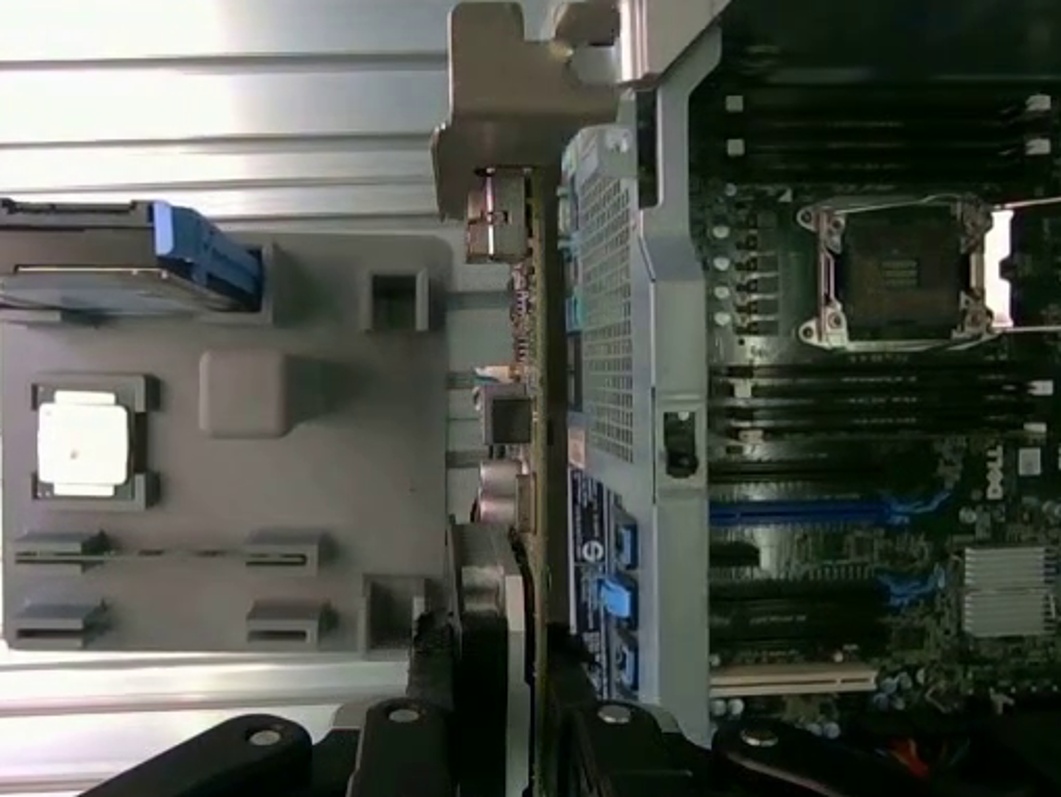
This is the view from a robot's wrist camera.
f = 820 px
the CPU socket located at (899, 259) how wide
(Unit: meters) around 0.08 m
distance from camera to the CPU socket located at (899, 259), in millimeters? around 397 mm
